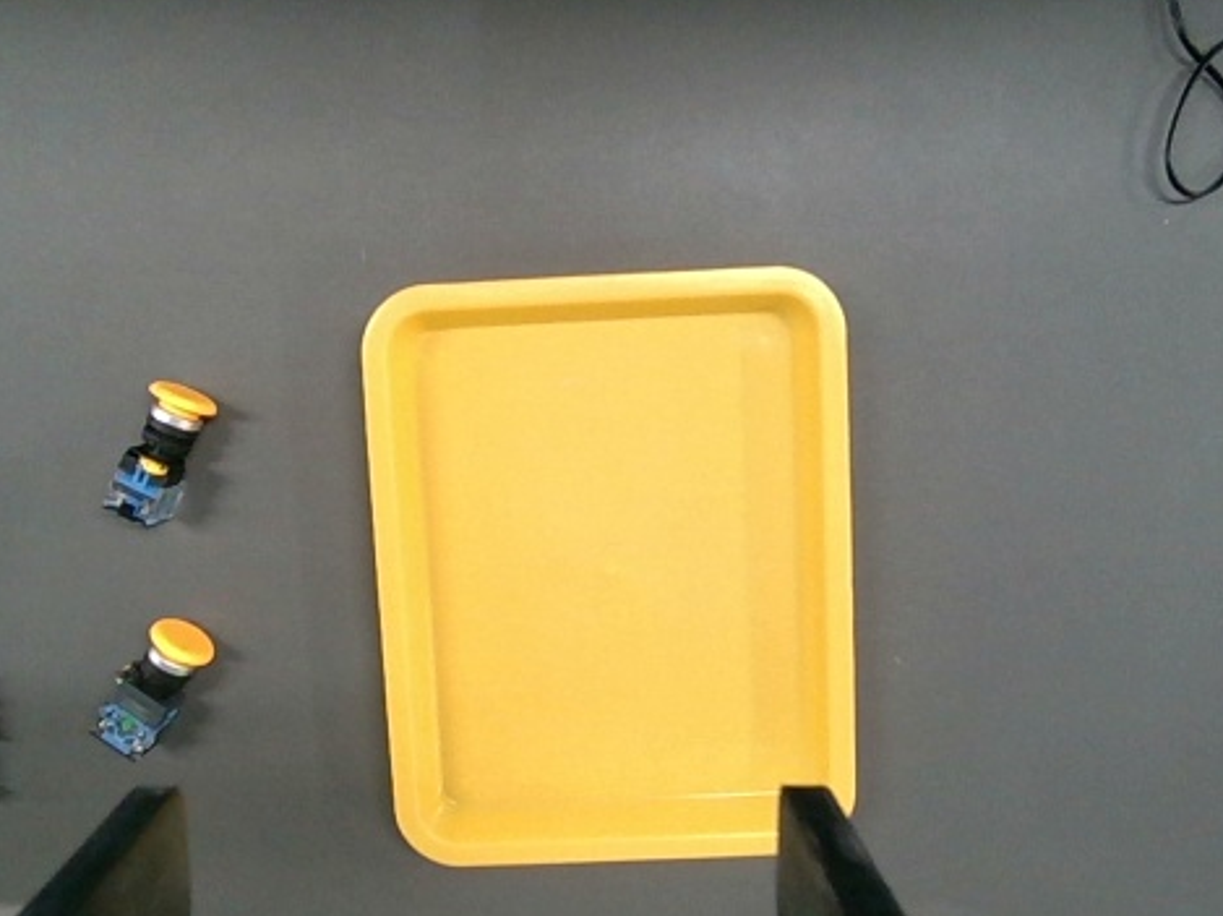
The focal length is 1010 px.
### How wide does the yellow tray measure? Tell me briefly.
Best guess: 26.4 cm.

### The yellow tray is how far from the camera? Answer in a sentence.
That's 59.1 cm.

